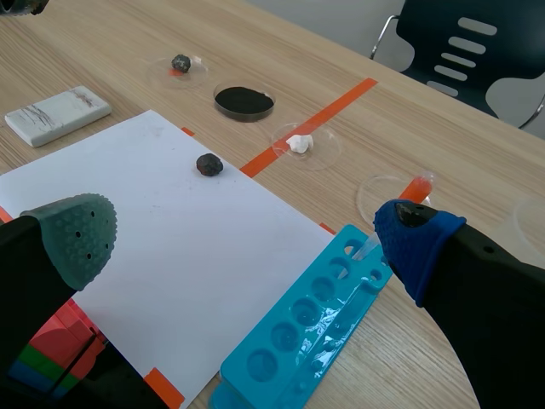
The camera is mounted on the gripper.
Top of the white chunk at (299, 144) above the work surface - 1.6 cm
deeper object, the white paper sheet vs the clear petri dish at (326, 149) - the clear petri dish
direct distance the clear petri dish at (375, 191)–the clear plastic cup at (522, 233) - 17.9 cm
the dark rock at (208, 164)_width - 2.6 cm
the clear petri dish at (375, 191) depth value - 40.0 cm
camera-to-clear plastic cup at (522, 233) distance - 38.6 cm
